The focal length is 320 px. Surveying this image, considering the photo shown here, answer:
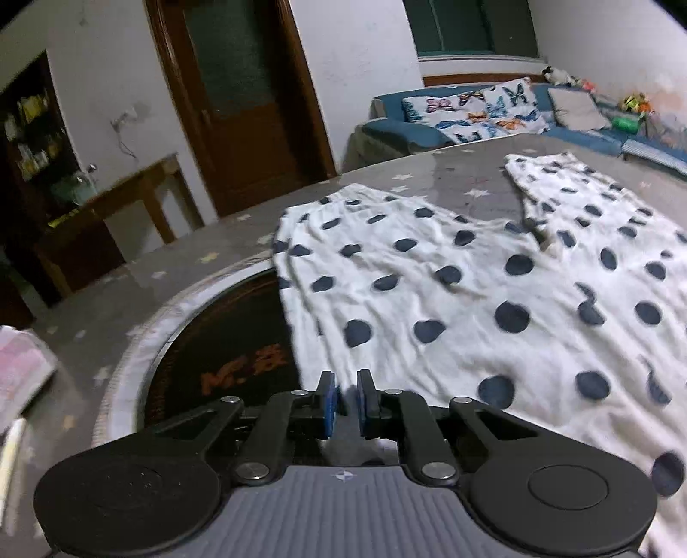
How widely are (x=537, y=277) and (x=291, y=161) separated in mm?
2291

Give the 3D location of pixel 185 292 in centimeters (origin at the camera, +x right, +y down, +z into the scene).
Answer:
(-16.7, -1.1, 30.1)

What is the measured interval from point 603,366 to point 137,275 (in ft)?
1.658

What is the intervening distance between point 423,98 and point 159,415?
217.8 cm

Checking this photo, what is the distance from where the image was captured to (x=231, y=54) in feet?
5.307

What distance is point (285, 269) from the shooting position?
26.4 centimetres

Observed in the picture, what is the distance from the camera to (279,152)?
2.102 meters

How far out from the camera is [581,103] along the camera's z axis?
178.1cm

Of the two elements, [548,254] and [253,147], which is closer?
[548,254]

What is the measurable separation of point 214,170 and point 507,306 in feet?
7.024

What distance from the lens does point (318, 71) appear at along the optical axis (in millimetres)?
1660

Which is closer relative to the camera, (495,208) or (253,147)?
(495,208)

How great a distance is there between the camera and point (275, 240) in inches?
12.35

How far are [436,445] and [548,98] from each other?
2.985 metres

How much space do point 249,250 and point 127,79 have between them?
83.50 inches

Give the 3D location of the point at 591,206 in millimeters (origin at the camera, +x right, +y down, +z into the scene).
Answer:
(248, -98, 241)

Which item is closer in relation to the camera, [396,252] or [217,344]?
[217,344]

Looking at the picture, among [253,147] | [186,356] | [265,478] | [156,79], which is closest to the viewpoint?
[265,478]

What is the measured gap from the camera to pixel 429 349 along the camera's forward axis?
0.165 metres

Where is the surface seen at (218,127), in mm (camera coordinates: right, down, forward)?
(-906, -1246, 1890)

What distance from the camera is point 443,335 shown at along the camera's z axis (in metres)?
0.172

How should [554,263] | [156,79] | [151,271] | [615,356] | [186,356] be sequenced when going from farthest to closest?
[156,79] → [151,271] → [186,356] → [554,263] → [615,356]

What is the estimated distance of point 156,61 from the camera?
1297 mm
